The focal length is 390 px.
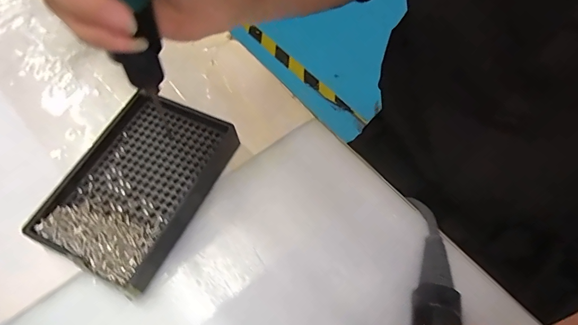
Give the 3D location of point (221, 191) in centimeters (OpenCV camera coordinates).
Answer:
(-5.1, 2.3, 29.8)

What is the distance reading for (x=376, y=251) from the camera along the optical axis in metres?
0.265

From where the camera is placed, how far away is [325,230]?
0.278m

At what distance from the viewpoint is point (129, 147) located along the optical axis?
0.306 m

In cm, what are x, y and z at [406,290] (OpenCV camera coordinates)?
(7.6, 8.3, 24.5)

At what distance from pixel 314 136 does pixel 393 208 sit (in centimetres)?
8.5

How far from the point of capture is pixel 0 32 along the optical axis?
1.300 ft

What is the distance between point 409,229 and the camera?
0.270 metres

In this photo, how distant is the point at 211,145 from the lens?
11.95 inches

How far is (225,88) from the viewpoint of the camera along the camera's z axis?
353mm

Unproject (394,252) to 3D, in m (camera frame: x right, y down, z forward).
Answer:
(0.073, 0.062, 0.262)

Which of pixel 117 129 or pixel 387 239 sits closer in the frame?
pixel 387 239

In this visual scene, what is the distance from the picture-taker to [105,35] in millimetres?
190

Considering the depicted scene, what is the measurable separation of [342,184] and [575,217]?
7.71 inches

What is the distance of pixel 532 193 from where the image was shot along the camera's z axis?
319 mm

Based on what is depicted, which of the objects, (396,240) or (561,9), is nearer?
(561,9)

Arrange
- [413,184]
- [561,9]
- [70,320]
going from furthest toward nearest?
[413,184]
[70,320]
[561,9]

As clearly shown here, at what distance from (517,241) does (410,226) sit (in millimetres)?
152

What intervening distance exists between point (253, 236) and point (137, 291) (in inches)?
3.35

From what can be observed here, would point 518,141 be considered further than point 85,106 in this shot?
No

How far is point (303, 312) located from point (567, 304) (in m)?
0.254

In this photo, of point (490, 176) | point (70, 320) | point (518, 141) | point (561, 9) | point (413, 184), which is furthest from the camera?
point (413, 184)

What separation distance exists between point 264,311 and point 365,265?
0.075m
